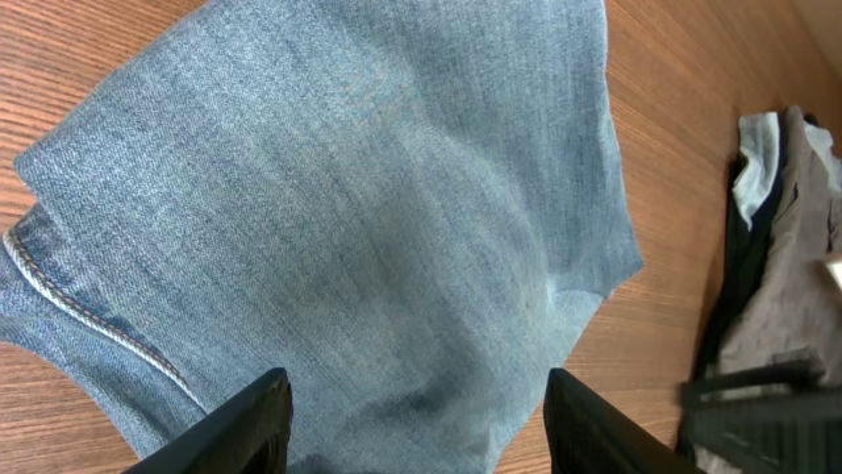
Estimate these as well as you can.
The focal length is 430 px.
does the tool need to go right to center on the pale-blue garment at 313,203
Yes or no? No
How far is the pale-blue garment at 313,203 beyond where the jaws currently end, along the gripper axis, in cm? 10.7
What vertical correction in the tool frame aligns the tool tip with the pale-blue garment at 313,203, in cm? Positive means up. +0.2
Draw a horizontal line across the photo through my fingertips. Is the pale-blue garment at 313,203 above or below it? Above
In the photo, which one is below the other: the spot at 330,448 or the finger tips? The spot at 330,448
